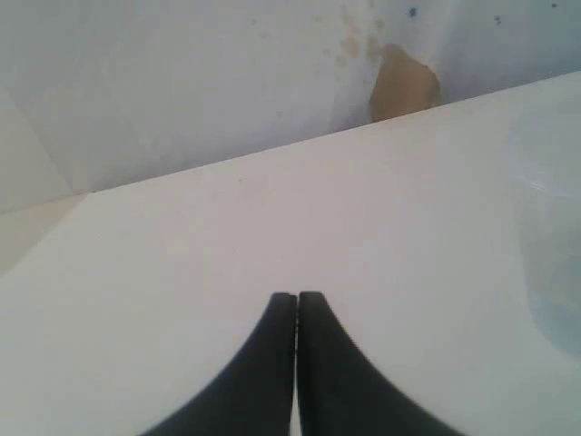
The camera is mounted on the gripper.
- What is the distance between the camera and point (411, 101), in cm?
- 67.8cm
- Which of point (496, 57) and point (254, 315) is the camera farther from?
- Point (496, 57)
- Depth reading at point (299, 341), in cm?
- 9.7cm
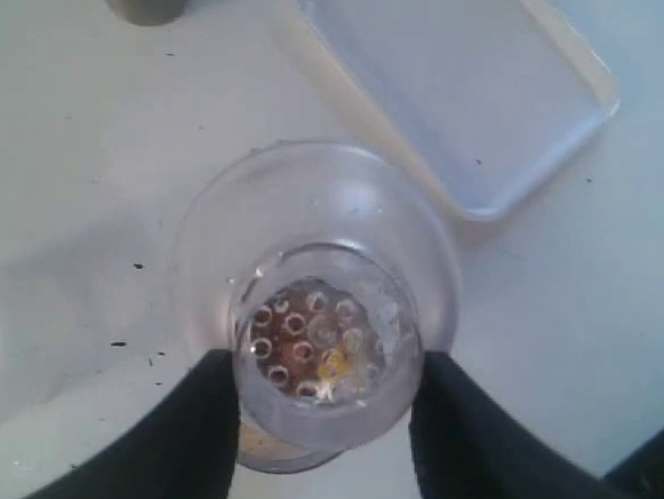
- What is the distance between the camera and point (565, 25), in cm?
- 45.7cm
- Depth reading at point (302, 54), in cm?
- 42.2cm
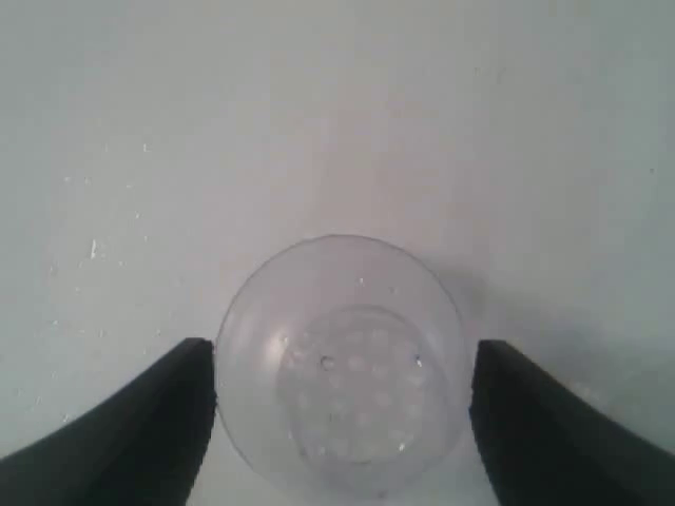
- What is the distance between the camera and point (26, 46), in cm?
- 20.5cm
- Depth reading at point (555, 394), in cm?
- 9.2cm
